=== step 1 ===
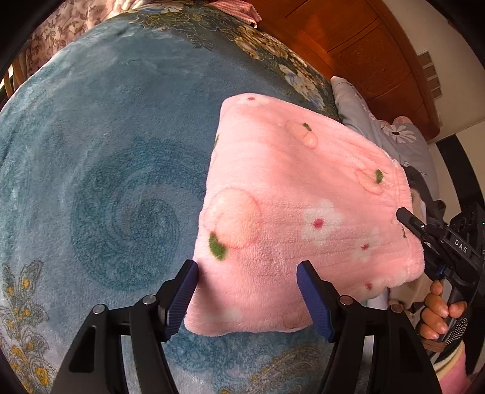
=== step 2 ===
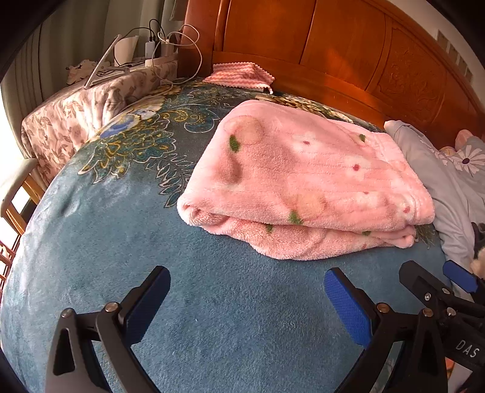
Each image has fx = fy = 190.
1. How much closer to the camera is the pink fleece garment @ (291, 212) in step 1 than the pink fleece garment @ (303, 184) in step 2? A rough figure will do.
4 cm
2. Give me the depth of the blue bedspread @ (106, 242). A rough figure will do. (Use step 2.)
14 cm
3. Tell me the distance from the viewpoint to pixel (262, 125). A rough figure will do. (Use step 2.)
18 cm
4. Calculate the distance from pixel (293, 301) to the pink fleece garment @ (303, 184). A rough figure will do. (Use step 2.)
10 cm
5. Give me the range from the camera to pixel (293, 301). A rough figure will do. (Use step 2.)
14 cm
